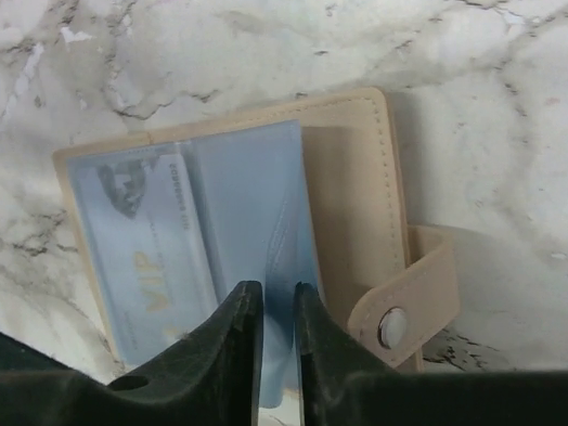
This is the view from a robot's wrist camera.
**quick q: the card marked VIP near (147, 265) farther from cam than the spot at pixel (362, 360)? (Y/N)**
Y

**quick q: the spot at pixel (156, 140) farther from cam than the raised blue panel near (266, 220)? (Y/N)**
Y

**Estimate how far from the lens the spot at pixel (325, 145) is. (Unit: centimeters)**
14.9 cm

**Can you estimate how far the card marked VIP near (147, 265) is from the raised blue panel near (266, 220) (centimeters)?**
6.7 cm

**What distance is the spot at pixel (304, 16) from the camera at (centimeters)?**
14.5 cm

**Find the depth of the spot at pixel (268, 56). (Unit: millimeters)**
155 mm

